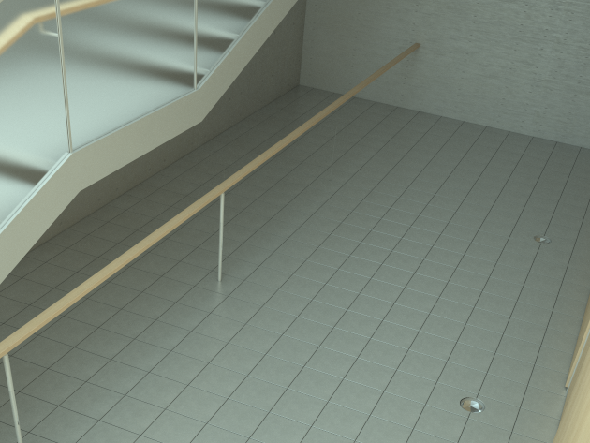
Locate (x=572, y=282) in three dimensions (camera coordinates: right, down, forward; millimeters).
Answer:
(2641, 573, 7671)

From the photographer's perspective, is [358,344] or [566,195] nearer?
[358,344]

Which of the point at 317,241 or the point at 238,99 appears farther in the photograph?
the point at 238,99

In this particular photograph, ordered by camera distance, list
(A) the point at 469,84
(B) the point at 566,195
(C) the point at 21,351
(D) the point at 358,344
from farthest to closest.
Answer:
(A) the point at 469,84
(B) the point at 566,195
(D) the point at 358,344
(C) the point at 21,351

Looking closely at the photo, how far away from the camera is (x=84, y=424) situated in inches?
203

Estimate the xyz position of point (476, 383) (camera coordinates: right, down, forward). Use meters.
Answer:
(1.39, 1.21, 6.00)

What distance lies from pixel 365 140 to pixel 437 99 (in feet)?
5.50

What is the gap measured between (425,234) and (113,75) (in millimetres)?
4069

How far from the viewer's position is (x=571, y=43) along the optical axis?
10.9m

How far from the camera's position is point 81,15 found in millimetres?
4829

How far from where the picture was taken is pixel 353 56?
12102mm

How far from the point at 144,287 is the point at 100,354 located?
1.05 metres

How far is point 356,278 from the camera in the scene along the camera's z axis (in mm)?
7352

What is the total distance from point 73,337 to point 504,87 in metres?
7.43

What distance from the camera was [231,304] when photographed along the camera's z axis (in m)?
6.74

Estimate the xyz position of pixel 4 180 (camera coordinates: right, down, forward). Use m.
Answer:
(-1.54, -0.20, 4.42)

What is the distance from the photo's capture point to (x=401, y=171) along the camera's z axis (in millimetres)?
9828

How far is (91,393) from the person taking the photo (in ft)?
17.9

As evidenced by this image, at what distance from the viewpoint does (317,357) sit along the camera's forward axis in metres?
6.13

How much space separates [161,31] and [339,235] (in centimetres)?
310

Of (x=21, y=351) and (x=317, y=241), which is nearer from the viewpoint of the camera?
(x=21, y=351)

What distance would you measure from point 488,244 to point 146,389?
413cm

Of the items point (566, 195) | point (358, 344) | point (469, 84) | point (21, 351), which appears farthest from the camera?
point (469, 84)
